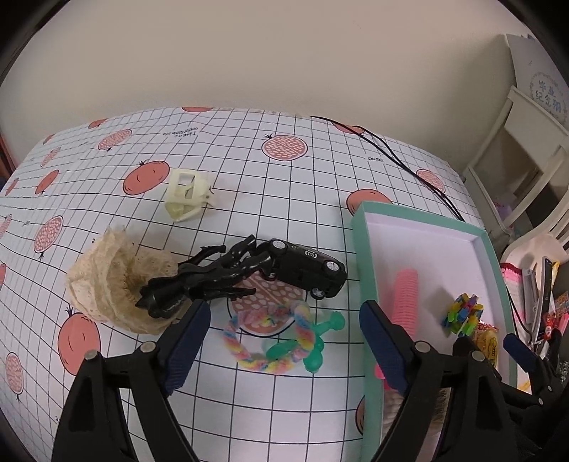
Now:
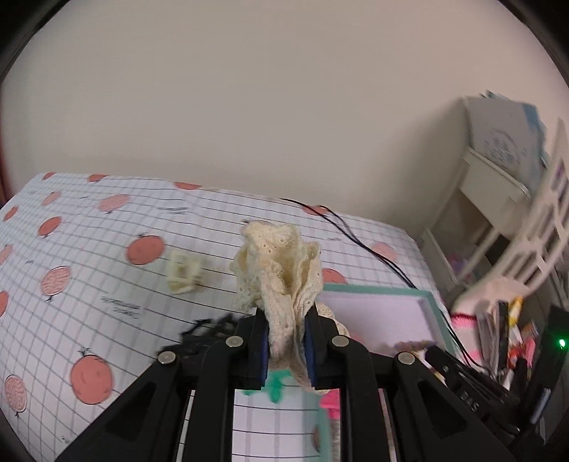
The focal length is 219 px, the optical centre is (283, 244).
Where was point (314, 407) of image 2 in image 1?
[361, 372]
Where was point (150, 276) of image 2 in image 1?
[149, 205]
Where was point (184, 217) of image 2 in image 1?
[193, 138]
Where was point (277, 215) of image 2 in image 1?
[306, 130]
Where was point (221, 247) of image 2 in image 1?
[237, 163]
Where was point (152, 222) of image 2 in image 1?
[156, 148]
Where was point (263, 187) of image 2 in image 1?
[287, 105]
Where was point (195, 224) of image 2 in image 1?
[206, 142]
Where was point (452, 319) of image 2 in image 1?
[502, 268]
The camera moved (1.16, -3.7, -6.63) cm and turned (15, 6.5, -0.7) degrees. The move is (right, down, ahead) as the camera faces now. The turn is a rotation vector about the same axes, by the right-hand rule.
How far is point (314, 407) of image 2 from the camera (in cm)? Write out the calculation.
In image 1: (361, 372)
Lens distortion: too large to triangulate
Depth ~ 18.6 cm
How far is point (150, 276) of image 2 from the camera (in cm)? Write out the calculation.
In image 1: (149, 205)
Lens distortion: too large to triangulate
Depth ~ 25.9 cm
